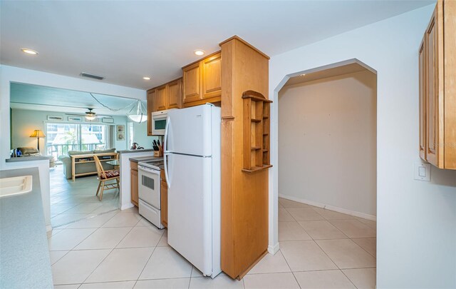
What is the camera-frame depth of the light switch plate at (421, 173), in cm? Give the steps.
Edge pixels: (421, 162), (422, 180)
Physical size across the view ~ 13.0 cm
Apparent size = sqrt((422 - 421)**2 + (180 - 162)**2) = 18 px
Focal length ~ 180 px
Depth = focal length * physical size / apparent size = 180 * 13.0 / 18 = 130.0 cm
